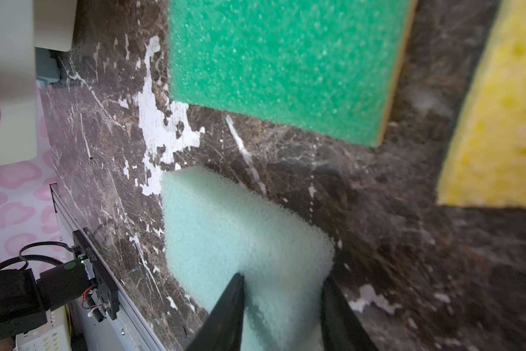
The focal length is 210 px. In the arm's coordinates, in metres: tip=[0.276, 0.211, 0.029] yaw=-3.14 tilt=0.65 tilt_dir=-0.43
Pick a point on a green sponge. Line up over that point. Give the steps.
Green sponge: pixel (285, 50)
Spot straight below the gripper: (280, 284)
Gap right in the image ≈ 0.001 m
Gap up in the image ≈ 0.092 m
Image right, in the arm's axes = (cos(yaw), sin(yaw)) = (cos(-3.14), sin(-3.14)) = (-1.000, -0.002)
Image up, in the arm's axes = (-sin(yaw), cos(yaw)) = (0.002, -1.000)
Move = gap right × image right + gap up × image up = 0.001 × (-1.000, -0.002) + 0.092 × (0.002, -1.000) = (-0.001, -0.092) m
Target = tip + move = (0.276, 0.211) + (-0.001, -0.092) = (0.275, 0.119) m
Length of the move = √((-0.001)² + (-0.092)²) = 0.092 m
Lined up before the move (within 0.02 m)? 0.092 ≥ 0.02, so no
